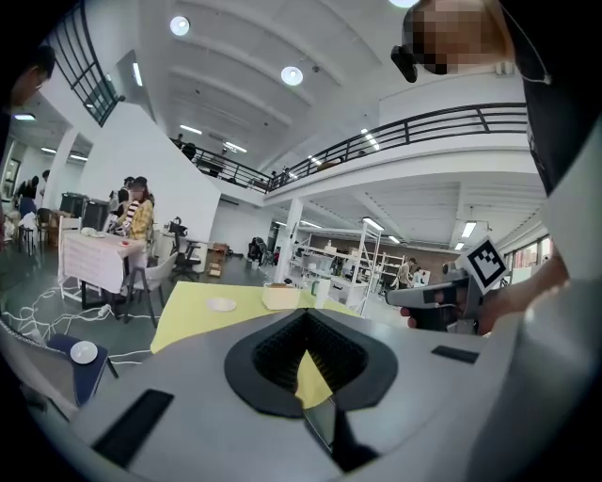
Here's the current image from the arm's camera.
So is the point at 189,313 further from the camera than 1 metre, would you say?

no

What's the distance from my viewpoint to the table at 202,315? I need it in metres.

0.5 metres

From where this photo was taken, how far away is the point at 204,190? I need it in metres.

3.1 metres

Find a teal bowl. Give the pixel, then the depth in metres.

can't see any teal bowl

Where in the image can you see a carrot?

not in frame

